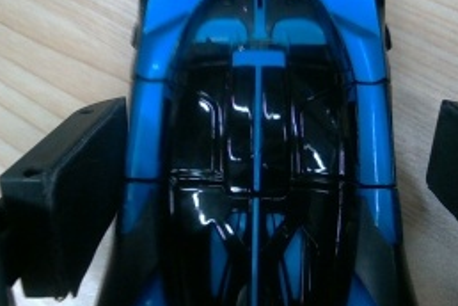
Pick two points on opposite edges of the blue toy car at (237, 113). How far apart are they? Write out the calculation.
Real span ≈ 5.6 cm
Endpoints: (132, 113), (389, 113)
Apparent span = 389 - 132 = 257 px
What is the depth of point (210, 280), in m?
0.074
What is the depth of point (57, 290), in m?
0.064
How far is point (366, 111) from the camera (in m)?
0.082
